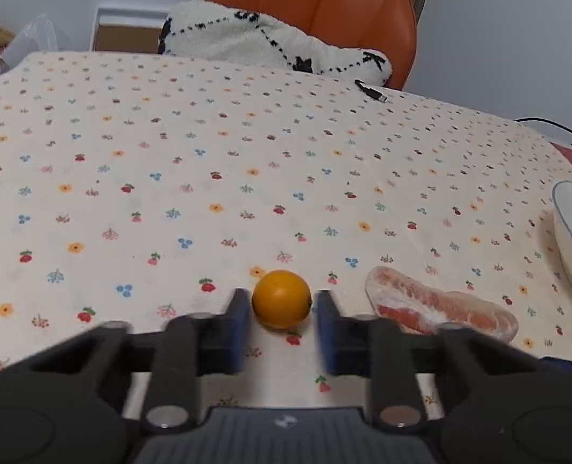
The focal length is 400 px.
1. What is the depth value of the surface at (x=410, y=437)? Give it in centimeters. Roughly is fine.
6 centimeters.
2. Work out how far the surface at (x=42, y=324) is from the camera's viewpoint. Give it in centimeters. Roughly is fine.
14 centimeters.
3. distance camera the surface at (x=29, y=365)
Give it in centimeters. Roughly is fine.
7 centimeters.
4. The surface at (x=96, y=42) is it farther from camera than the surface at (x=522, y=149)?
Yes.
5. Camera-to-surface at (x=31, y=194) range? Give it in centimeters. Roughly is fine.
19 centimeters.
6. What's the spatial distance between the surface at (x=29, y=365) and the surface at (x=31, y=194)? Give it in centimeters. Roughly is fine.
15 centimeters.
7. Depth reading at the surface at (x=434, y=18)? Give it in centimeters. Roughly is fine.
144 centimeters.
